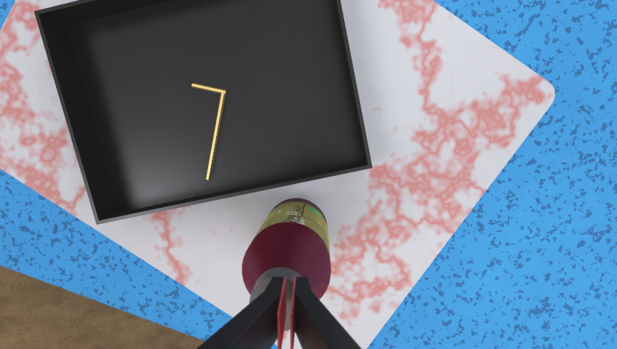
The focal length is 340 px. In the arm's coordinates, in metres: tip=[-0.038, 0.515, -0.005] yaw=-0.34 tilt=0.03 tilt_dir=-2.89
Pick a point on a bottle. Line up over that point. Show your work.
Bottle: pixel (289, 251)
Going straight down, the gripper lands at: (291, 288)
Error right in the image: about -0.004 m
Error up in the image: about 0.010 m
Image right, in the arm's axes = (cos(yaw), sin(yaw)) = (cos(-0.34), sin(-0.34)) = (0.943, -0.333)
Image up, in the arm's axes = (-sin(yaw), cos(yaw)) = (0.333, 0.943)
Move = error right * image right + error up * image up = -0.004 * (0.943, -0.333) + 0.010 * (0.333, 0.943) = (0.000, 0.011) m
New position = tip + move = (-0.038, 0.515) + (0.000, 0.011) = (-0.038, 0.526) m
Length of the move = sqrt(0.000^2 + 0.011^2) = 0.011 m
Lined up before the move (within 0.02 m)? 0.011 < 0.02, so yes
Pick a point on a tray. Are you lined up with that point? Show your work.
Tray: pixel (172, 122)
Going straight down, the gripper lands at: (291, 288)
Error right in the image: about -0.118 m
Error up in the image: about 0.089 m
Image right, in the arm's axes = (cos(yaw), sin(yaw)) = (cos(-0.34), sin(-0.34)) = (0.943, -0.333)
Image up, in the arm's axes = (-sin(yaw), cos(yaw)) = (0.333, 0.943)
Move = error right * image right + error up * image up = -0.118 * (0.943, -0.333) + 0.089 * (0.333, 0.943) = (-0.082, 0.123) m
New position = tip + move = (-0.038, 0.515) + (-0.082, 0.123) = (-0.120, 0.638) m
Length of the move = sqrt((-0.082)^2 + 0.123^2) = 0.148 m
Lined up (within 0.02 m)? 0.148 >= 0.02, so no
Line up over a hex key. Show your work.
Hex key: pixel (217, 123)
Going straight down, the gripper lands at: (291, 288)
Error right in the image: about -0.076 m
Error up in the image: about 0.087 m
Image right, in the arm's axes = (cos(yaw), sin(yaw)) = (cos(-0.34), sin(-0.34)) = (0.943, -0.333)
Image up, in the arm's axes = (-sin(yaw), cos(yaw)) = (0.333, 0.943)
Move = error right * image right + error up * image up = -0.076 * (0.943, -0.333) + 0.087 * (0.333, 0.943) = (-0.043, 0.107) m
New position = tip + move = (-0.038, 0.515) + (-0.043, 0.107) = (-0.081, 0.622) m
Length of the move = sqrt((-0.043)^2 + 0.107^2) = 0.115 m
Lined up before the move (within 0.02 m)? 0.115 >= 0.02, so no
